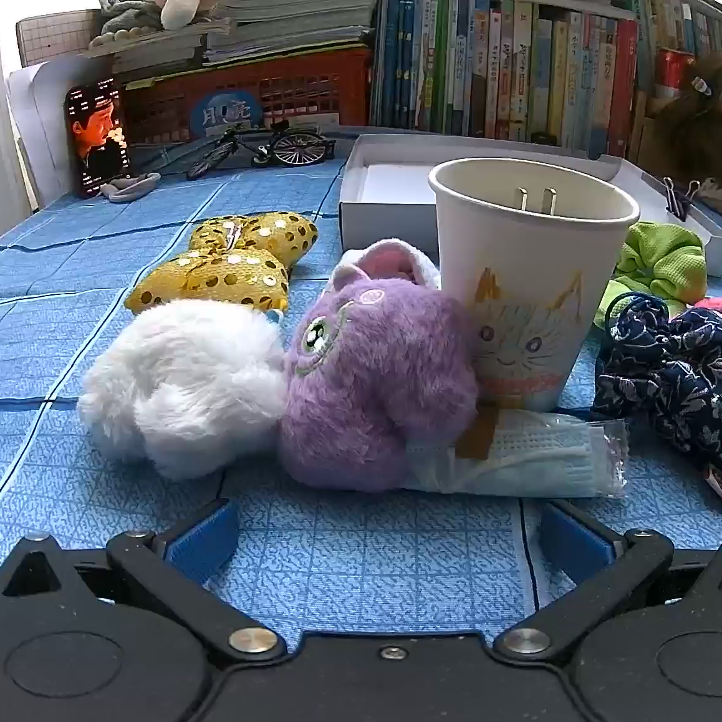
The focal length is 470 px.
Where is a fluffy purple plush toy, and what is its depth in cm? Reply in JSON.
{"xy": [377, 386], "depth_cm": 14.6}
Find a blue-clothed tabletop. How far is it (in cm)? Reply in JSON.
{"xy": [22, 348], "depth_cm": 22.1}
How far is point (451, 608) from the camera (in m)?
0.129
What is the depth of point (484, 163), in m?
0.171
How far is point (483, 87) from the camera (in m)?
0.525
